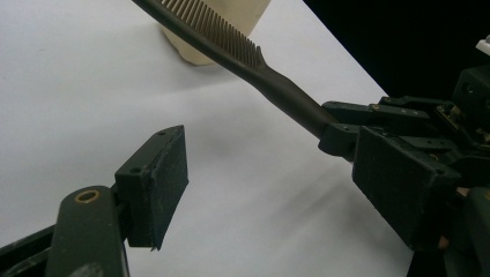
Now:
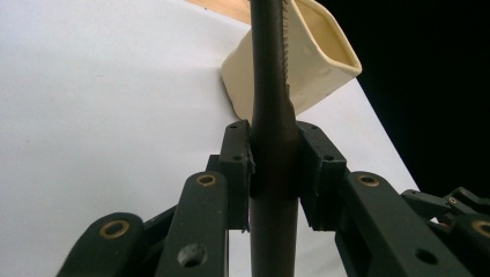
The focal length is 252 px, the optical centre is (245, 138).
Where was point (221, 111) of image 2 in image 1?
[168, 59]
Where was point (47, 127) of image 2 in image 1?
[8, 99]
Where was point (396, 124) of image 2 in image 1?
[367, 44]
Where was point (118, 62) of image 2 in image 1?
[56, 35]
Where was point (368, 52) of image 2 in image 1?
out of view
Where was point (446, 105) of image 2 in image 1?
[409, 11]
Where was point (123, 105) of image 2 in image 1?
[72, 71]
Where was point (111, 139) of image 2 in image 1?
[70, 99]
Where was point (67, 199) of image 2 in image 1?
[46, 150]
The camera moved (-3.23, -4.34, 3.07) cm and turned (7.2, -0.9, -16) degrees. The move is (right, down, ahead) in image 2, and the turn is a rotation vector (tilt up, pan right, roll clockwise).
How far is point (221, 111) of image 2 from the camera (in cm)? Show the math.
Match in image 1: (168, 59)
Lens distortion: small
Corrected for the turn = (168, 59) rotated by (-7.2, 0.9, 16) degrees = (194, 76)
Disparity in y = 76 − 111 = -35 px
Pixels from centre = 76 − 138 = -62 px
Depth = (focal length × move down − pixels from centre × move ahead) ÷ disparity = (252 × (-4.34) − (-62) × 3.07) ÷ (-35) = (-1093.68 − (-190.34)) ÷ (-35) = -903.34 ÷ (-35) = 25.8 cm
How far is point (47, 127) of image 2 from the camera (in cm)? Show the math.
Match in image 1: (8, 99)
Lens distortion: small
Corrected for the turn = (8, 99) rotated by (-7.2, 0.9, 16) degrees = (36, 70)
Disparity in y = 70 − 127 = -57 px
Pixels from centre = 70 − 138 = -68 px
Depth = (focal length × move down − pixels from centre × move ahead) ÷ disparity = (252 × (-4.34) − (-68) × 3.07) ÷ (-57) = (-1093.68 − (-208.76)) ÷ (-57) = -884.92 ÷ (-57) = 15.5 cm
